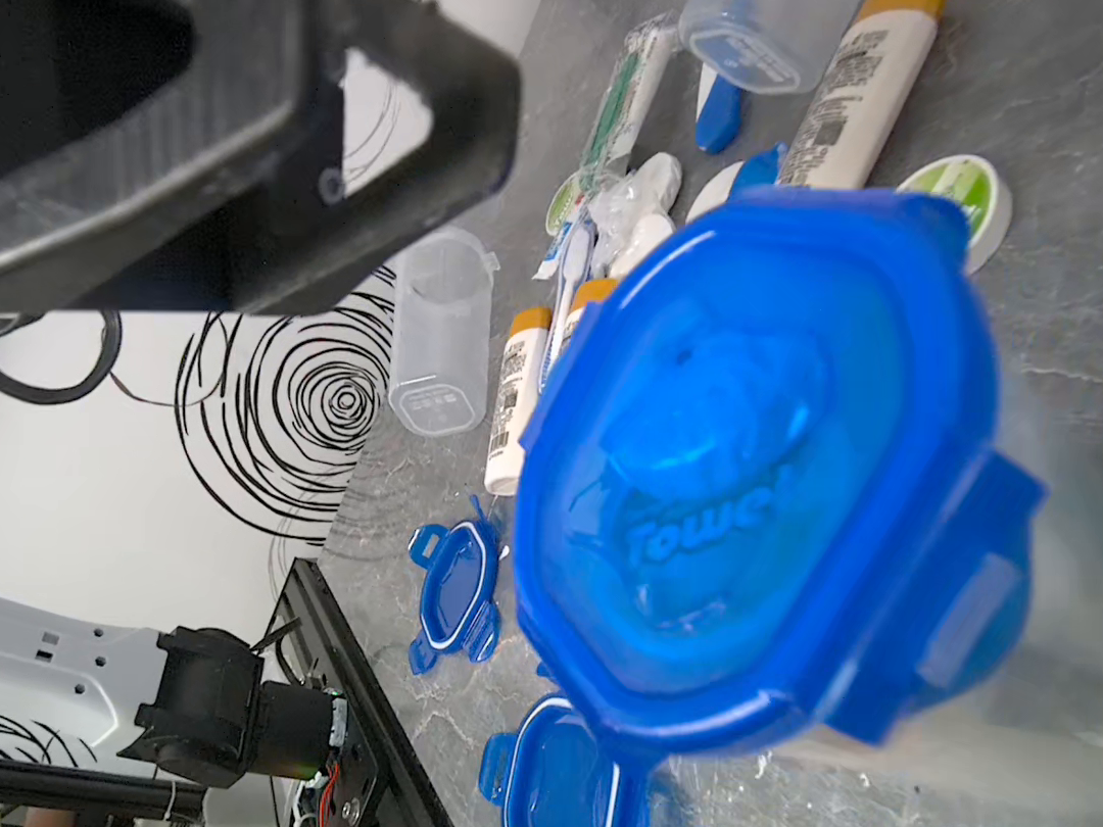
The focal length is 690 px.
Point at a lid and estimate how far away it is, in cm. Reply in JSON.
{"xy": [774, 530], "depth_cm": 8.8}
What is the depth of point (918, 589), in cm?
7.6
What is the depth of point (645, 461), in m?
0.113
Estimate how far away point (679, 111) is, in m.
0.423
